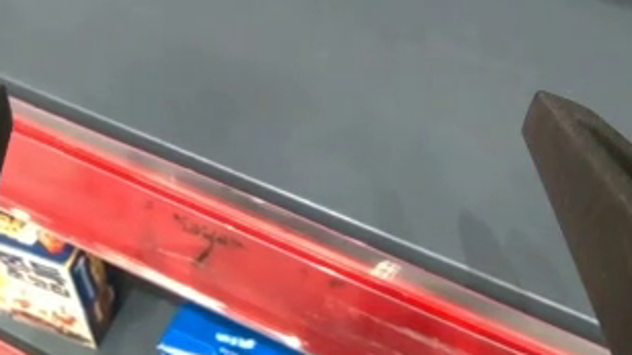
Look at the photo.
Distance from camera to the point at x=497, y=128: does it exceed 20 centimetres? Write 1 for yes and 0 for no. 1
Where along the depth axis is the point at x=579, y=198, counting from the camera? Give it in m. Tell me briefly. The camera sees the point at x=579, y=198 at a depth of 0.113 metres.
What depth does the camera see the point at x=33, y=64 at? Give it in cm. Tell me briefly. Along the camera's viewing axis, the point at x=33, y=64 is 22.4 centimetres out.
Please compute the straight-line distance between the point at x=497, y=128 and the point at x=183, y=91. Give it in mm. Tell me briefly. As the crow flies, the point at x=497, y=128 to the point at x=183, y=91 is 114 millimetres.
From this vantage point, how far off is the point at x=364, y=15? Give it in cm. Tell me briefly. Looking through the camera, the point at x=364, y=15 is about 27.0 centimetres away.
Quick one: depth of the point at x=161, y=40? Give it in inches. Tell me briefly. Along the camera's viewing axis, the point at x=161, y=40 is 9.5 inches out.
